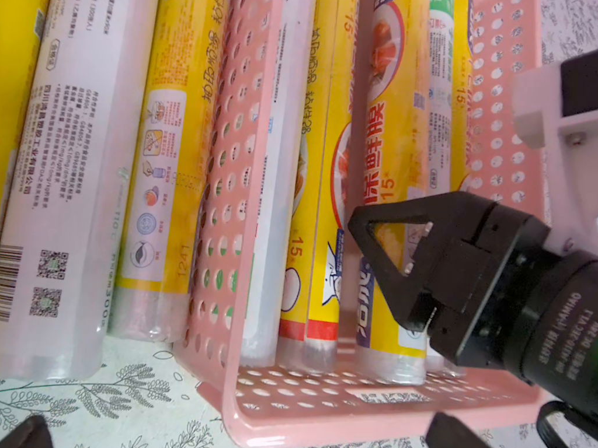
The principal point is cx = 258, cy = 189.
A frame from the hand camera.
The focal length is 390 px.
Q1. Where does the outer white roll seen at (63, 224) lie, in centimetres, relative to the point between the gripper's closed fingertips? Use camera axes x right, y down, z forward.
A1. (-7.4, -4.3, 6.1)

